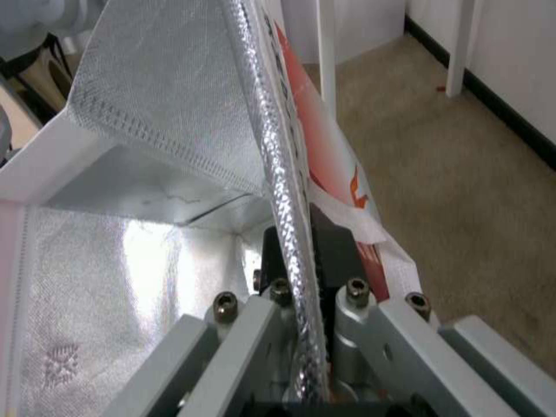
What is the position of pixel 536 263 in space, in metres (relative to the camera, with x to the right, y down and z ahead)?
(0.670, 0.107, 0.731)

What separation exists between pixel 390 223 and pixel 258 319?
893 millimetres

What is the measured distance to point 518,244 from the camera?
2.516 ft

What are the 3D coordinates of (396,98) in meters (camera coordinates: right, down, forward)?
(0.492, -0.352, 1.187)

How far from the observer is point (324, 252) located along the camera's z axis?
0.112 metres

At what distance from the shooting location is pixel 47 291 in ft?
0.618

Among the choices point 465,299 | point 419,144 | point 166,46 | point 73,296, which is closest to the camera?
point 166,46

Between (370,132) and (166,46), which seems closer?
(166,46)

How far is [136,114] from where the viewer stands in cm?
14.7

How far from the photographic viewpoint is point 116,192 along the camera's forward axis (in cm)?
19.9

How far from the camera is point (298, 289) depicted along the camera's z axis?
3.72 inches

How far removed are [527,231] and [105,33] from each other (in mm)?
1011

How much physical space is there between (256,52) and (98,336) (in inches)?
7.67

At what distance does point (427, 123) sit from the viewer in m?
1.073

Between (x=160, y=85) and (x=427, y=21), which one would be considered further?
(x=427, y=21)

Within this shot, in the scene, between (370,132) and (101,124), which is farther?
(370,132)

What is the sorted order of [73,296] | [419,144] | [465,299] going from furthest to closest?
[419,144] → [465,299] → [73,296]

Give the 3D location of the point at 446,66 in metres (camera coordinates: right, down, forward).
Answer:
(0.710, -0.456, 1.195)

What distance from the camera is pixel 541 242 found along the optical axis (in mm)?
754

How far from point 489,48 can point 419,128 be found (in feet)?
0.945

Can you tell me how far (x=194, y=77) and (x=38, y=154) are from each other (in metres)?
0.100

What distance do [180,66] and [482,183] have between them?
101.6 centimetres

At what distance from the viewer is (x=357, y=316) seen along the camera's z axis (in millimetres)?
91
